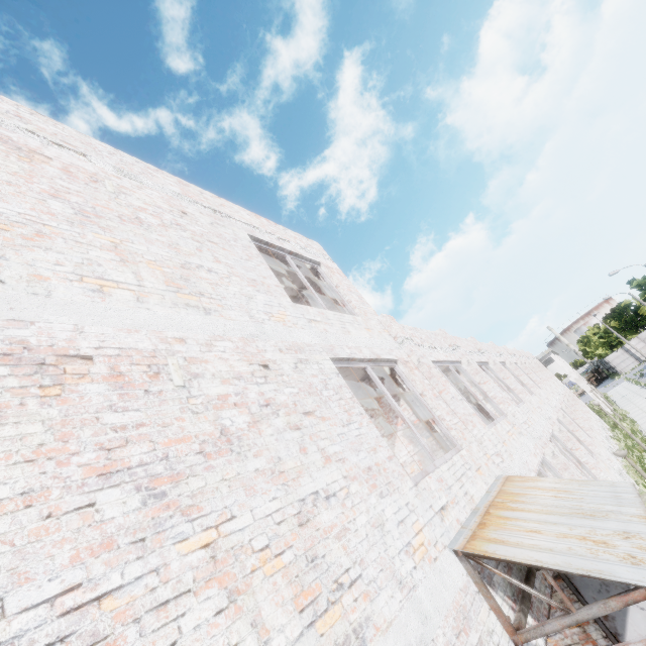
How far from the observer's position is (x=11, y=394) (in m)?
2.13

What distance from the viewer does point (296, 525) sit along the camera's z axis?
2754 millimetres

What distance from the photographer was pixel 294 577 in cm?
243

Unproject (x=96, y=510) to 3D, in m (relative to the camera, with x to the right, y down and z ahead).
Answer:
(-1.39, 1.15, 1.98)

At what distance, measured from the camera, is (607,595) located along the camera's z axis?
4766 millimetres

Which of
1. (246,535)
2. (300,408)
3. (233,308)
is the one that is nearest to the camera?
(246,535)

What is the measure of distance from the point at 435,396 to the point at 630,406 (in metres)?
36.7

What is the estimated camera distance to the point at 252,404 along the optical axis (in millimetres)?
3453

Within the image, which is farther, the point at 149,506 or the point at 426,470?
the point at 426,470

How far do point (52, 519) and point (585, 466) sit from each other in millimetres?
16338

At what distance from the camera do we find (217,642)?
6.21ft

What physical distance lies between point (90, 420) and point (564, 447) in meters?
16.1

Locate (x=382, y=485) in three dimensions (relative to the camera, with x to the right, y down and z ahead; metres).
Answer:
(0.70, 1.93, 3.84)

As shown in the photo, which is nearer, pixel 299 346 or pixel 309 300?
pixel 299 346

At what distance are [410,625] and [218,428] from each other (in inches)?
92.7

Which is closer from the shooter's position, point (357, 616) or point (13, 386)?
point (13, 386)

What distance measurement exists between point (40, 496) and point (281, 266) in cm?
739

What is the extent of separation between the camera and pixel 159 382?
9.58 feet

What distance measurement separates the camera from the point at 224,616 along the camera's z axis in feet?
6.57

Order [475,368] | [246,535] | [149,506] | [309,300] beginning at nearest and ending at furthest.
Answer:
[149,506]
[246,535]
[309,300]
[475,368]

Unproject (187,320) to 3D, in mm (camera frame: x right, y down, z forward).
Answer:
(-1577, -29, 3752)

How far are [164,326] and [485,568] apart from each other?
4737 millimetres

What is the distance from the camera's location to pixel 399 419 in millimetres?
7602
